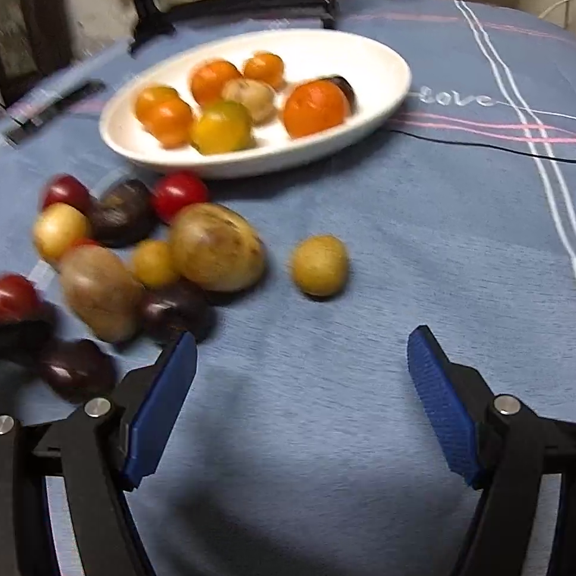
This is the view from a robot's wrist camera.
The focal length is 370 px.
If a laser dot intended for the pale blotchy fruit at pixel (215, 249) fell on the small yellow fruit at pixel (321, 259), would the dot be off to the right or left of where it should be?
right
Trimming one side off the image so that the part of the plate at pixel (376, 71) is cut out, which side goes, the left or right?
right
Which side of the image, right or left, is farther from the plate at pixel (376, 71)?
left
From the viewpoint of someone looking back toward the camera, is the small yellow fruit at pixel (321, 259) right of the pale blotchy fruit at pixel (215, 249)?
no
